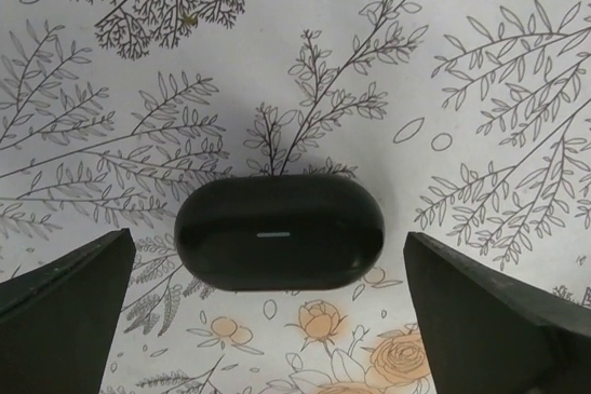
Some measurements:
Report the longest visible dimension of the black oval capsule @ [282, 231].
Tip to tip, the black oval capsule @ [282, 231] measures about 6.4 cm.

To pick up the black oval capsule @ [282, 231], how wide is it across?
Width-wise, the black oval capsule @ [282, 231] comes in at 3.7 cm.

